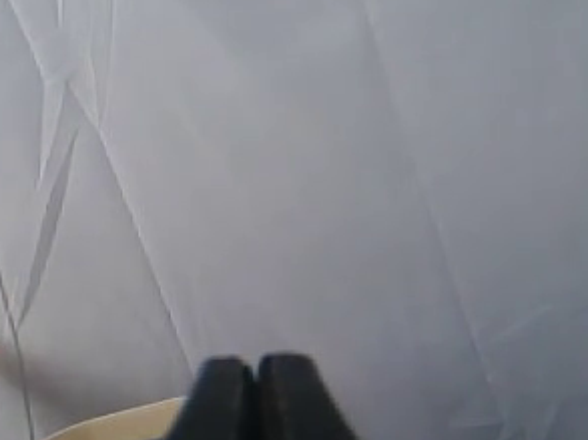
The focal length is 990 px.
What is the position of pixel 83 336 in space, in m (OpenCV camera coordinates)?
(-0.187, 0.103, 0.879)

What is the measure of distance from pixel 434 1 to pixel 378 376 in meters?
0.321

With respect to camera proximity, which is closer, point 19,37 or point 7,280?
point 19,37

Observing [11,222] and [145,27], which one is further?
[11,222]

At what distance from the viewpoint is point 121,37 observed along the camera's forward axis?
79.3 cm

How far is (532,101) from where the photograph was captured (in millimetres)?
776

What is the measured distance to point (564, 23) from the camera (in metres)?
0.755

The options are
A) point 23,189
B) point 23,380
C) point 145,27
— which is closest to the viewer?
point 145,27

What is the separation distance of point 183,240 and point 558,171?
312 millimetres

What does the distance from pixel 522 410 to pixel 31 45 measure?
0.512 meters

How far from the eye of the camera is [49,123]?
2.692ft

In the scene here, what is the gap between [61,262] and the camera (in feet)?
2.814

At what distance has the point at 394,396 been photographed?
2.840ft

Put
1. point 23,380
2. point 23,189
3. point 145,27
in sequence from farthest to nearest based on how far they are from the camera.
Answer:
point 23,380, point 23,189, point 145,27

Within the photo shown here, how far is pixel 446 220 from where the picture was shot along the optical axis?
0.812 metres

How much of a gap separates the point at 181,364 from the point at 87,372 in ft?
0.287

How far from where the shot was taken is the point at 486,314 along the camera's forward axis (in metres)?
0.833

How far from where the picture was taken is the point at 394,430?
0.875m

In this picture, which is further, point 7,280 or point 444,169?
point 7,280

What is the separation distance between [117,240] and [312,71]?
22.3cm

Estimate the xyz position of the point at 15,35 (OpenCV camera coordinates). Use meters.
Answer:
(-0.230, -0.152, 0.802)

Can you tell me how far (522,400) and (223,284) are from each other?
270mm

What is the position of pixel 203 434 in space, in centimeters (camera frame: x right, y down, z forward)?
(-0.9, 2.0, 9.6)
